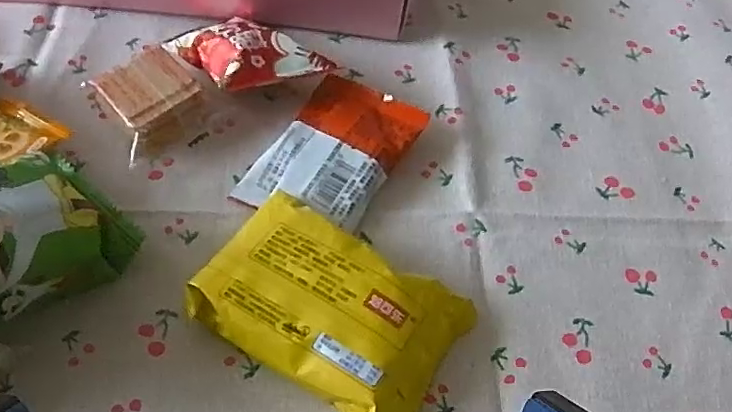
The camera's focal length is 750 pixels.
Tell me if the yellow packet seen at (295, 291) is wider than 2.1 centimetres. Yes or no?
Yes
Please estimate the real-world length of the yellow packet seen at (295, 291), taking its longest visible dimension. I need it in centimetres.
8.5
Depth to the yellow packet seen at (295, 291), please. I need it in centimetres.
24.6
